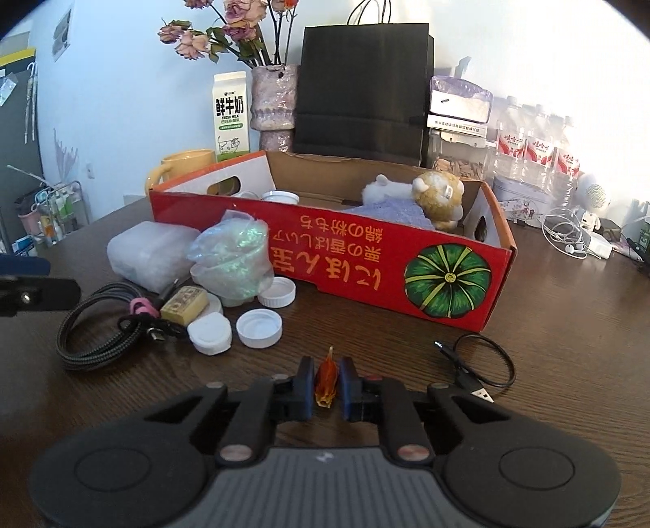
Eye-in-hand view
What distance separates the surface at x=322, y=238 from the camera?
0.210m
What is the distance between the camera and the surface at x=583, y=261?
0.332m
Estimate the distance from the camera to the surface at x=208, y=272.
0.196m
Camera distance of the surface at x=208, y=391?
0.082m
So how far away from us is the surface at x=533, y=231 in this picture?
0.405m
